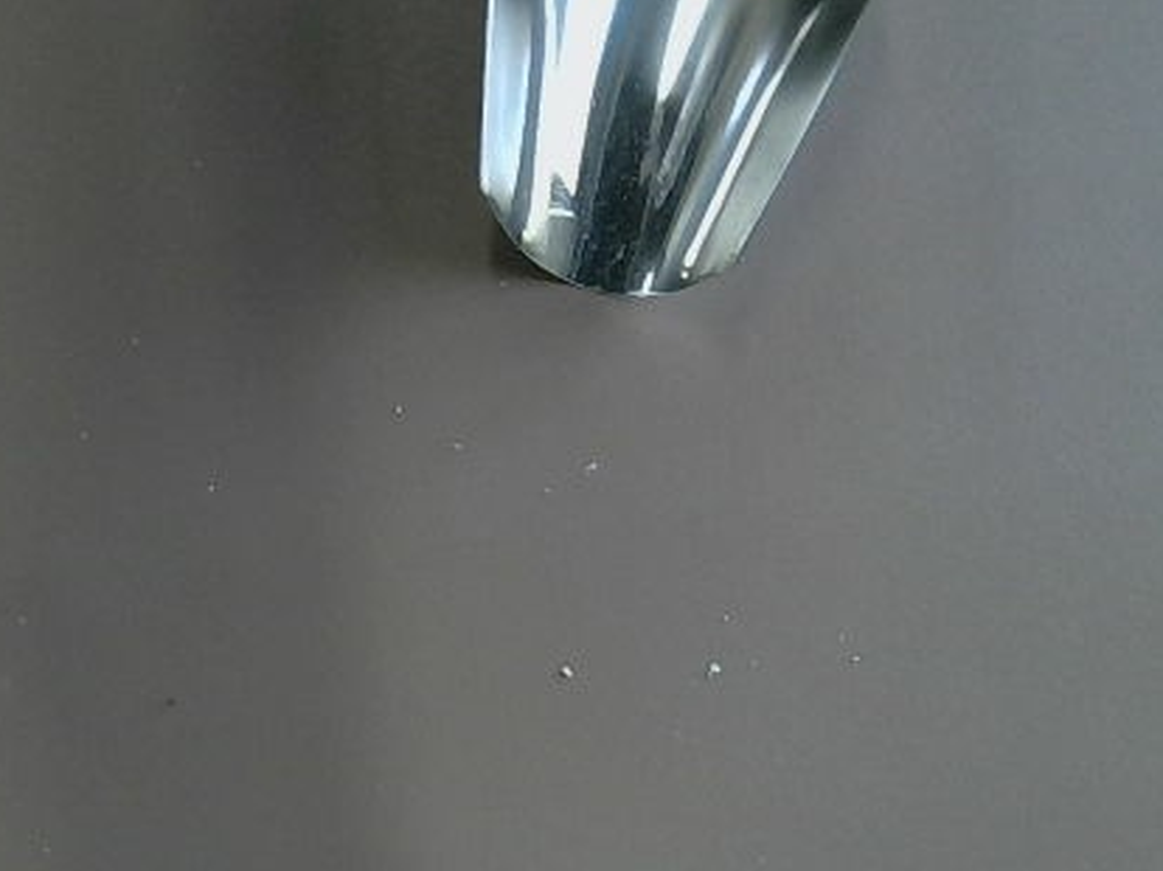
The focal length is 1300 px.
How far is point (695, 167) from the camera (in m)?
0.325
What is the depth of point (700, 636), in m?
0.346
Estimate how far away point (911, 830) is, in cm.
34.8
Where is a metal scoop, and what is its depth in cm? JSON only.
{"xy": [672, 1], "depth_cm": 31.9}
